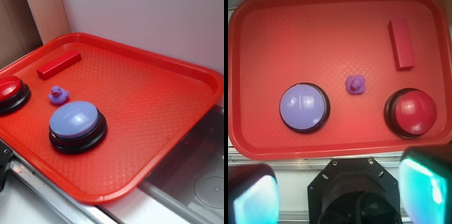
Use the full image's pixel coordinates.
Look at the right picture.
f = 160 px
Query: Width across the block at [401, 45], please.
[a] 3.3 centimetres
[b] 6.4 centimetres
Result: a
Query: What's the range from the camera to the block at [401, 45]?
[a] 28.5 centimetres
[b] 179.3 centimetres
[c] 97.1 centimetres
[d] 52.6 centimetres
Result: a
